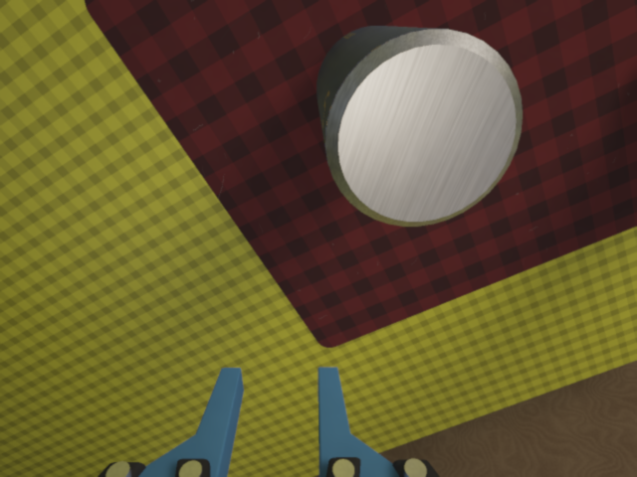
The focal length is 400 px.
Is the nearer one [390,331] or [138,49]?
[138,49]

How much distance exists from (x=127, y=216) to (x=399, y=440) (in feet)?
1.09

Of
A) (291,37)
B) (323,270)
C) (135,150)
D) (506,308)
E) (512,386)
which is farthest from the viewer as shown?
(512,386)

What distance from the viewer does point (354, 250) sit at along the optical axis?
29.1 cm

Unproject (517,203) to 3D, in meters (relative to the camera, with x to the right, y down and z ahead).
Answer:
(0.139, -0.025, 0.276)

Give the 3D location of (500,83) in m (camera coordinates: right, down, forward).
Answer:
(0.056, -0.048, 0.122)

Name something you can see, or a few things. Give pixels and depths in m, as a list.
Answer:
- can (416, 121): 0.126 m

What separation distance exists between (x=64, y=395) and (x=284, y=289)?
9.08 inches

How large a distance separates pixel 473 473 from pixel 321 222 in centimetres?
45.0

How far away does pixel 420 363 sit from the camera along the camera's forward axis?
0.35 meters

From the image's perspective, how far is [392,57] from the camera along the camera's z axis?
0.384 ft

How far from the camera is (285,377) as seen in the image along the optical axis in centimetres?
35.2

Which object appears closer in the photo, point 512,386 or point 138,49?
point 138,49

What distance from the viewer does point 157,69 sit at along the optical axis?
0.23 metres

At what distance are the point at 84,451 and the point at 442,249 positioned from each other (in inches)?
15.65

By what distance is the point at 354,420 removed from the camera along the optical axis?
1.261 ft

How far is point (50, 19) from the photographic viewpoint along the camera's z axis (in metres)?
0.21

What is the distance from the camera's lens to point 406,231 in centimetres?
28.4
